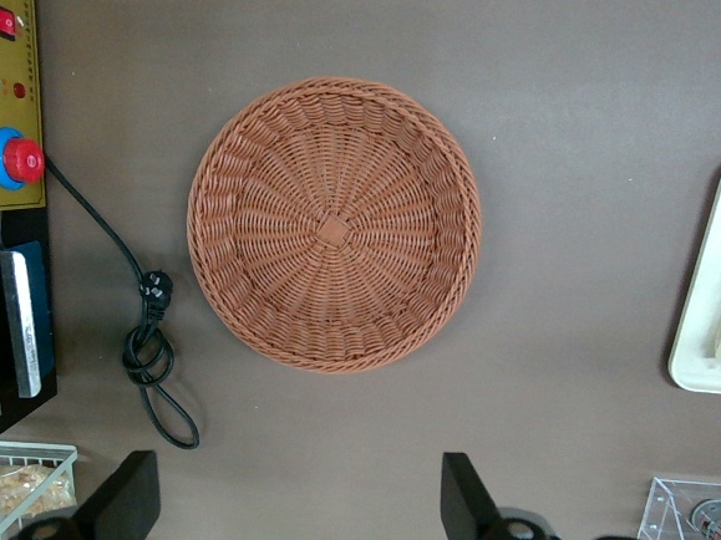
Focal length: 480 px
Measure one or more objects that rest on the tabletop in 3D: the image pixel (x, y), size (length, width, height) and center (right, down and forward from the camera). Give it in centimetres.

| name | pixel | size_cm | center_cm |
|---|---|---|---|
| round wicker basket | [334, 224] | [28.3, 28.1, 5.8] | [-2.9, -3.9, 50.8] |

